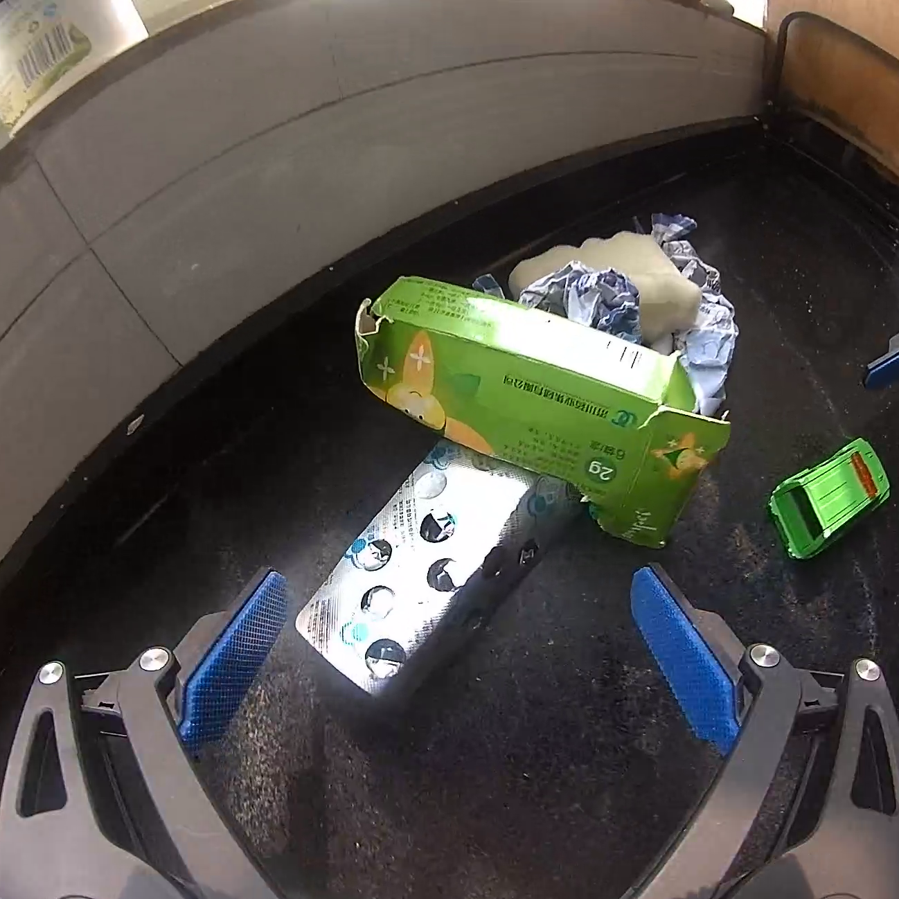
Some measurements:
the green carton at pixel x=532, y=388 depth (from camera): 11.9 cm
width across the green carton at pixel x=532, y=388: 4.8 cm
